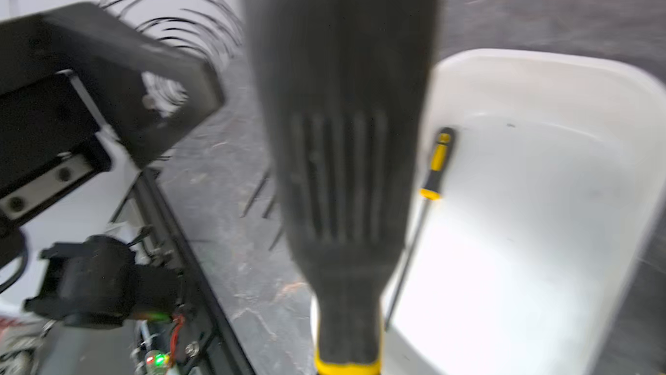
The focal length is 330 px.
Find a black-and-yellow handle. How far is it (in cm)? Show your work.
Location: (431, 188)
Endpoints: (429, 198), (448, 127)
Apparent span = √((448 - 429)² + (198 - 127)²) = 73 px
Physical span ≈ 6.1 cm
Depth = focal length · physical span / apparent span = 330 · 6.1 / 73 = 27.6 cm
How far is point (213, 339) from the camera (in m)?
0.386
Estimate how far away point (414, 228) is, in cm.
28.8
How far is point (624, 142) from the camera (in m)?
0.211
